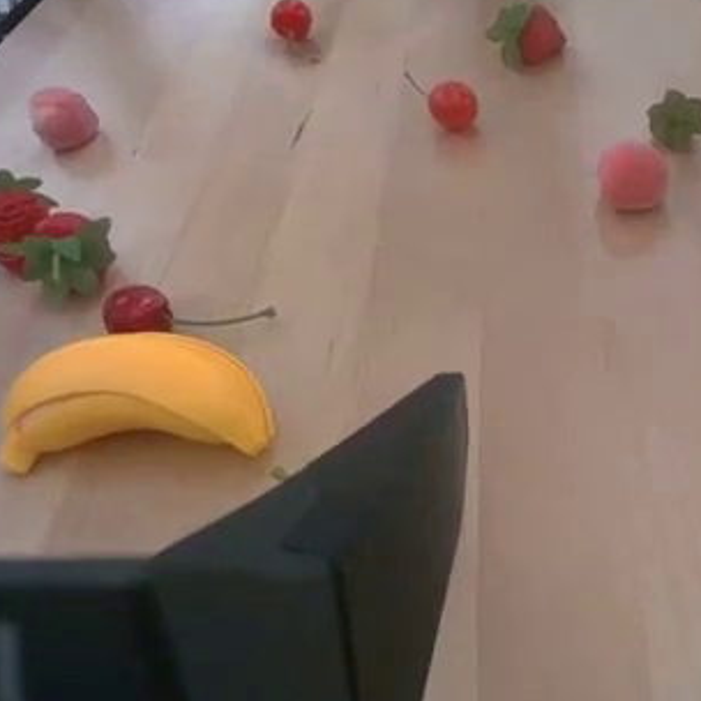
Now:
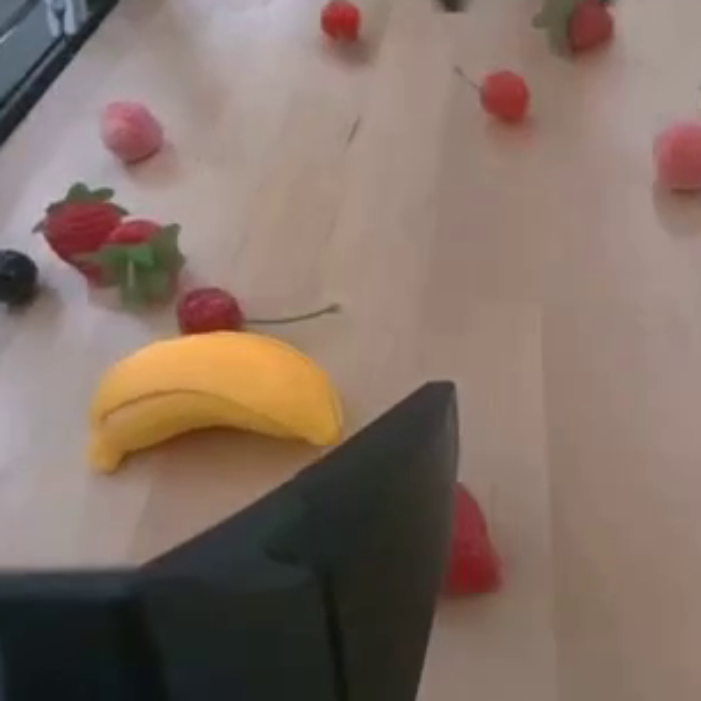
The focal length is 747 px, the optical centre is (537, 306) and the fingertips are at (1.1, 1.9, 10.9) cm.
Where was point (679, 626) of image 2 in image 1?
[602, 637]
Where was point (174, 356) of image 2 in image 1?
[97, 356]
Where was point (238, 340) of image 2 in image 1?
[167, 341]
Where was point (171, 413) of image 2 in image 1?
[92, 416]
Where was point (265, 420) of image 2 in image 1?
[191, 426]
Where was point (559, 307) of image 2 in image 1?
[500, 321]
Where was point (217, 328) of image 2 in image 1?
[146, 329]
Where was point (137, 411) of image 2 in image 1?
[54, 412]
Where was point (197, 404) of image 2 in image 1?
[119, 407]
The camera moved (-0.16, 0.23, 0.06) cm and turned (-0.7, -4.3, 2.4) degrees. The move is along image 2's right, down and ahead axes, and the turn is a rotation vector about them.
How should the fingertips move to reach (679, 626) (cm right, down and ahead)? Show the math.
Same point in image 1: (602, 637)
Lens distortion: small
Corrected for the turn = (602, 637) rotated by (0.7, 4.3, -2.4) degrees = (672, 625)
Shift in x = 672 - 679 = -7 px, too small to triangulate
Depth ≈ 20.6 cm
Right of the camera = (x - centre x) * depth / focal length = (679 - 537) * 20.6 / 747 = 3.9 cm
Down from the camera = (y - centre y) * depth / focal length = (626 - 306) * 20.6 / 747 = 8.8 cm
From the fingertips = (right, down, depth) - fingertips = (3.9, 8.8, 20.6) - (1.1, 1.9, 10.9) = (2.8, 6.9, 9.7) cm
Is that point where the fingertips would close? no
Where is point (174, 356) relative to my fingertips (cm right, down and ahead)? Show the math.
Same point in image 1: (97, 356)
Lens distortion: small
Corrected for the turn = (97, 356) rotated by (0.7, 4.3, -2.4) degrees = (172, 362)
Shift in y = 362 - 356 = 6 px, too small to triangulate
Depth ≈ 26.2 cm
Right of the camera ≈ -12.9 cm
Down from the camera ≈ 1.8 cm
From the fingertips = (right, down, depth) - fingertips = (-12.9, 1.8, 26.2) - (1.1, 1.9, 10.9) = (-14.0, -0.1, 15.3) cm
Is that point where the fingertips would close? no
